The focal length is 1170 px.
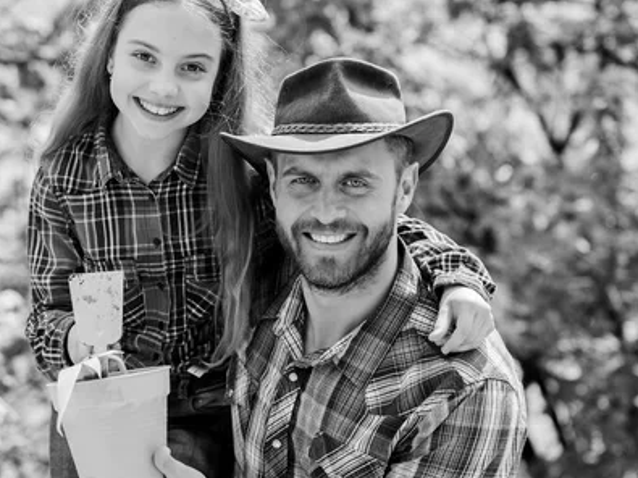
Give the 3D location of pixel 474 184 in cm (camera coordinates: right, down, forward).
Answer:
(63, -22, 474)

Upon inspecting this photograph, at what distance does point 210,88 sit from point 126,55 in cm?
17

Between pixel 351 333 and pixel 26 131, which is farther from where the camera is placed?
pixel 26 131

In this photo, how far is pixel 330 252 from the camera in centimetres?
208

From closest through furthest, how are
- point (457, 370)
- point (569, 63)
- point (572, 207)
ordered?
point (457, 370) < point (572, 207) < point (569, 63)

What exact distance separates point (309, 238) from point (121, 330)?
367 millimetres

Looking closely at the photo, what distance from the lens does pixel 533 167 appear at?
4.66m

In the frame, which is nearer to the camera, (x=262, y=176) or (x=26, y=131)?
(x=262, y=176)

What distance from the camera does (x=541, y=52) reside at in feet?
16.9

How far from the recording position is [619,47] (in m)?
5.03

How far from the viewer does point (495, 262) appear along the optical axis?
4.54 meters

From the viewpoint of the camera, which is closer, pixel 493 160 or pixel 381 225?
pixel 381 225

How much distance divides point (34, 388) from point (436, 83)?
2106 millimetres

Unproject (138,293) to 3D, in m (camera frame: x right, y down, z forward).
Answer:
(-0.35, 0.11, 2.26)

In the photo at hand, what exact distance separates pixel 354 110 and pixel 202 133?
39 cm

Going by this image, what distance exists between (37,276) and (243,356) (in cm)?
44

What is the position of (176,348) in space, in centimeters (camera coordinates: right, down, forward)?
(-28, 21, 226)

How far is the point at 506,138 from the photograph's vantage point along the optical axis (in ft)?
16.4

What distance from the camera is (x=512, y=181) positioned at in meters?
4.68

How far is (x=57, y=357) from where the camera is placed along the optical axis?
2180mm

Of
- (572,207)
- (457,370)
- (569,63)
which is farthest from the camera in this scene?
(569,63)

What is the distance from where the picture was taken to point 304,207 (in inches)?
81.5

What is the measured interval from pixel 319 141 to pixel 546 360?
3.13 metres
